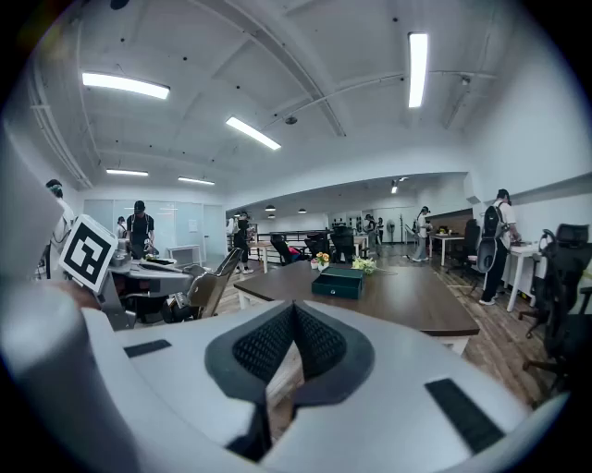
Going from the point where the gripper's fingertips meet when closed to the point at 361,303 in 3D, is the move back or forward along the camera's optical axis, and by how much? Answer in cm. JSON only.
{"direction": "forward", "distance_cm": 44.1}

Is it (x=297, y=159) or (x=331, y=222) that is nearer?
(x=297, y=159)

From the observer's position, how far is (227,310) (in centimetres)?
165.6

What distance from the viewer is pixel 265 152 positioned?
407.8 cm

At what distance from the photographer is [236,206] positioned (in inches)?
208.29

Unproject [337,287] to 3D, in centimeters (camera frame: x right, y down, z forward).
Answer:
(19.2, 25.7, 63.0)

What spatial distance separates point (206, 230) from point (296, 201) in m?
3.864

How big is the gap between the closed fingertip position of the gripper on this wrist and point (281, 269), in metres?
1.113

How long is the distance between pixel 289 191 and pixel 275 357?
4097 millimetres

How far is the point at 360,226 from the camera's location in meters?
4.876

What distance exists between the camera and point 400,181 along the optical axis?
173.28 inches

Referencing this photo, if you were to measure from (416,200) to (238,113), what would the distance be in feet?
20.166

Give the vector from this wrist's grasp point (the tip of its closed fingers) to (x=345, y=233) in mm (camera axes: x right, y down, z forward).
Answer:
(840, -69, 2219)

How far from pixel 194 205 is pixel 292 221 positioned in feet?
13.313

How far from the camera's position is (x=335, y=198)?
16.960ft

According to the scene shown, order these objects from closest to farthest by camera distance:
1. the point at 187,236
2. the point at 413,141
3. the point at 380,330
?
the point at 380,330 → the point at 413,141 → the point at 187,236

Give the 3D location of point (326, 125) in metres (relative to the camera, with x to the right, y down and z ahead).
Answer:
(0.713, -2.596, 2.792)

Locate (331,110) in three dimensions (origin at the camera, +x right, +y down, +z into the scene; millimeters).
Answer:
(679, -2430, 2166)

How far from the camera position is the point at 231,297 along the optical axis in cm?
207.7

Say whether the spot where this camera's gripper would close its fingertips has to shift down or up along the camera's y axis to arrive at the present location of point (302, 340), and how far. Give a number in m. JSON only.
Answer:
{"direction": "down", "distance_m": 0.029}

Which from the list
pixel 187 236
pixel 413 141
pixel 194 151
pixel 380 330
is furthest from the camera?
pixel 187 236

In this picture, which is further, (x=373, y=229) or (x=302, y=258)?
(x=373, y=229)

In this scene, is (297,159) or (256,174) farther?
(256,174)

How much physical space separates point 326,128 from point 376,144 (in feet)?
4.138

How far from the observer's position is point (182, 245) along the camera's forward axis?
4.348 m

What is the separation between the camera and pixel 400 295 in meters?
0.554

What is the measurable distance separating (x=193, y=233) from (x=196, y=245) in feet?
1.653
